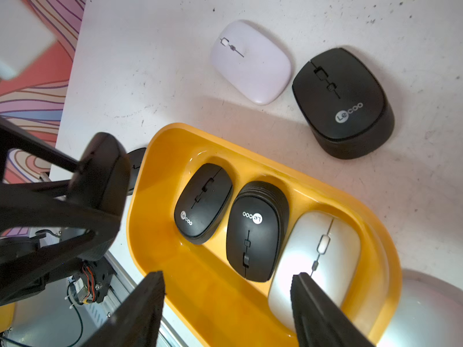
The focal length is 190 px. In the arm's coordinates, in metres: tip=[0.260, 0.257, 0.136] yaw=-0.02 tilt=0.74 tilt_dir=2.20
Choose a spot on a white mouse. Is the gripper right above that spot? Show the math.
White mouse: pixel (251, 61)
Spot straight below the gripper: (285, 241)
Offset right in the image ≈ -0.037 m
Offset up in the image ≈ 0.182 m
Image right, in the arm's axes = (cos(yaw), sin(yaw)) = (cos(-0.02), sin(-0.02)) = (1.000, -0.020)
Image up, in the arm's axes = (-sin(yaw), cos(yaw)) = (0.020, 1.000)
Move = offset right * image right + offset up * image up = -0.037 * (1.000, -0.020) + 0.182 * (0.020, 1.000) = (-0.033, 0.183) m
Target = tip + move = (0.260, 0.257) + (-0.033, 0.183) = (0.227, 0.440) m
Distance to move = sqrt((-0.033)^2 + 0.183^2) = 0.186 m
Lined up (within 0.02 m)? 0.186 >= 0.02, so no
